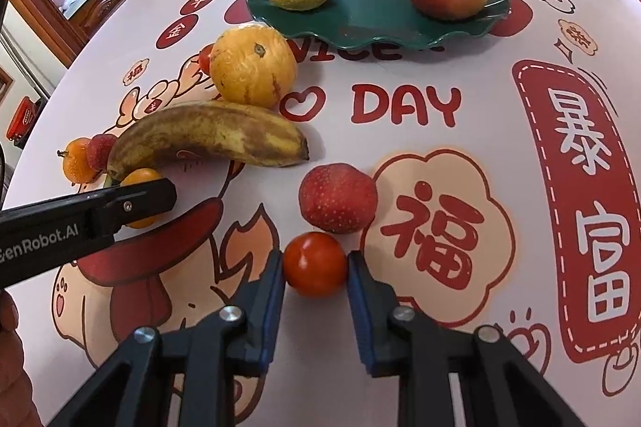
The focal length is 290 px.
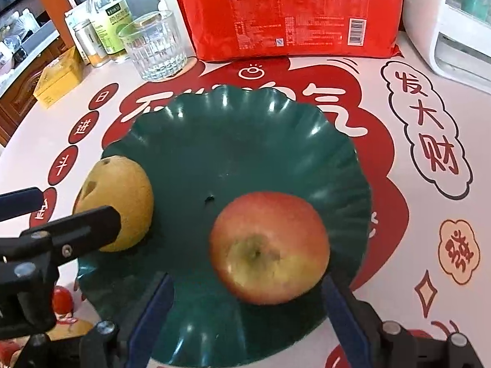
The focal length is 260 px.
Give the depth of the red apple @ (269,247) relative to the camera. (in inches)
4.8 inches
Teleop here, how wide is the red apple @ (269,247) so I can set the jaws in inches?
2.5 inches
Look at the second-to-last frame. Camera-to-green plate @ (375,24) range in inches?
7.7 inches
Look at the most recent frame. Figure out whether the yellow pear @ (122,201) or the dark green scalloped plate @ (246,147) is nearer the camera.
the yellow pear
